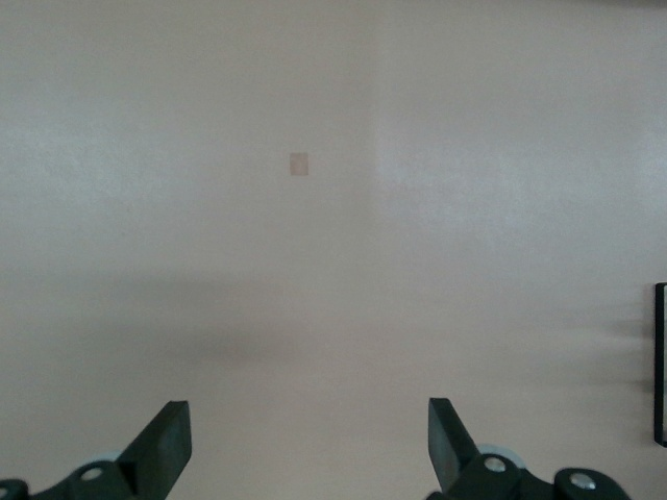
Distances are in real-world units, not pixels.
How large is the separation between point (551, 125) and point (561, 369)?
0.331 meters

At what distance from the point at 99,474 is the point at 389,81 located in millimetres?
525

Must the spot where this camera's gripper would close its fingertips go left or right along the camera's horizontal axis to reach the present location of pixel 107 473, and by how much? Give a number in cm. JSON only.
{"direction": "left", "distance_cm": 4.9}

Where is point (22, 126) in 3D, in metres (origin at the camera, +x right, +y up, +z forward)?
(-0.412, 0.168, 0.525)

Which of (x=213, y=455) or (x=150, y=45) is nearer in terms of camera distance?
(x=150, y=45)

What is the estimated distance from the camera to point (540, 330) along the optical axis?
549 millimetres

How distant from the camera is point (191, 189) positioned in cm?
53.2

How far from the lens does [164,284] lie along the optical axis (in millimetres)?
540

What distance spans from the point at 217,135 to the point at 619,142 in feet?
1.751

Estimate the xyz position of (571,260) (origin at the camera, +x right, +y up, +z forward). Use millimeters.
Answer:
(318, -9, 543)

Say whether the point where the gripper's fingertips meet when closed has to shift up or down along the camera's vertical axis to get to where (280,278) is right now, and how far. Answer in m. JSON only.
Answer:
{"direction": "up", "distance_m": 0.030}

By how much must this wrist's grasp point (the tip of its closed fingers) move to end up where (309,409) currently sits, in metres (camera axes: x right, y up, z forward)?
(-0.028, -0.151, 0.388)

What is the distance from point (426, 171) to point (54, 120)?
1.618 ft

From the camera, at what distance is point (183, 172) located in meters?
0.530

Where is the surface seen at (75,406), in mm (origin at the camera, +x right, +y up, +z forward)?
(-358, -209, 548)

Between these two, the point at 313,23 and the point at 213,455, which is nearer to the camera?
the point at 313,23

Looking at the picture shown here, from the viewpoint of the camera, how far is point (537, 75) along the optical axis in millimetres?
527

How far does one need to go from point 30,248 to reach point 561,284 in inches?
28.18

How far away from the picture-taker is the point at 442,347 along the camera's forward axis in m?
0.549

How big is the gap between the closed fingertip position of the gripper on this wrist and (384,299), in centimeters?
38.7

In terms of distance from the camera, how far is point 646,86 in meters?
0.529

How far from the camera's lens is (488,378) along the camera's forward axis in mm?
552

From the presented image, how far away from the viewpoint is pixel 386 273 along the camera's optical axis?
542 mm

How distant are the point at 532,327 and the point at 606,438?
0.628ft
